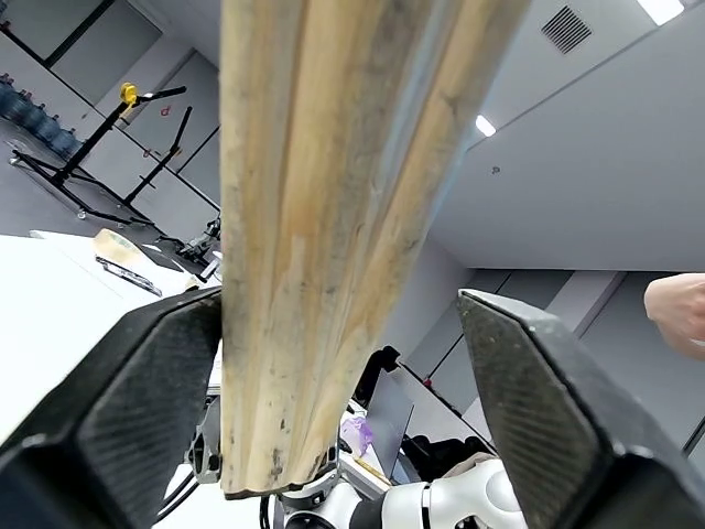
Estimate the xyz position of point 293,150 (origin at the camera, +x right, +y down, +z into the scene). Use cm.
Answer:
(-1.1, -2.5, 6.3)

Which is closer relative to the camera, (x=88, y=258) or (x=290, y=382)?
(x=290, y=382)

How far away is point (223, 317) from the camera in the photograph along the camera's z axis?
3.34 inches

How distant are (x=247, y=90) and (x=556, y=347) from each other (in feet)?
0.236

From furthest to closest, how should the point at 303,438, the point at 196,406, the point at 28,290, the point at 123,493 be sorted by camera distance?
the point at 28,290 → the point at 303,438 → the point at 196,406 → the point at 123,493

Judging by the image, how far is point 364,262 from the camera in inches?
3.06

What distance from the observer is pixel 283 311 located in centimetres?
8.1

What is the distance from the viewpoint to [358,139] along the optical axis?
0.208 feet

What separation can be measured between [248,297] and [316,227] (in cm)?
2.4

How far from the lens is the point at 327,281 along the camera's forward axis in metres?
0.078

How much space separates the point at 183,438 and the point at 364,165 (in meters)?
0.070

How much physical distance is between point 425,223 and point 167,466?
0.075m

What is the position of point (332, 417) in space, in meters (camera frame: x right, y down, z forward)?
(-0.007, 0.046, 0.114)

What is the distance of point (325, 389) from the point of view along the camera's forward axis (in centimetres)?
10.0

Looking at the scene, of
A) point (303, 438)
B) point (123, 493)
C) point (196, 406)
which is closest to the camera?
point (123, 493)

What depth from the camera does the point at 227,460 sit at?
0.387 feet

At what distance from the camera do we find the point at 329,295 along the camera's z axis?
0.264 ft

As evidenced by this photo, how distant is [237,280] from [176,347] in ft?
0.062

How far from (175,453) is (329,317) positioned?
4.4 centimetres

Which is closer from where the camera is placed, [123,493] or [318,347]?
[123,493]

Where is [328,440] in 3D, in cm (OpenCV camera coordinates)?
(-0.9, 5.8, 12.2)

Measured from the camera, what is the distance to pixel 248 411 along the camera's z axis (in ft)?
0.332

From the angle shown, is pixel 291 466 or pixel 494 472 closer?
pixel 291 466
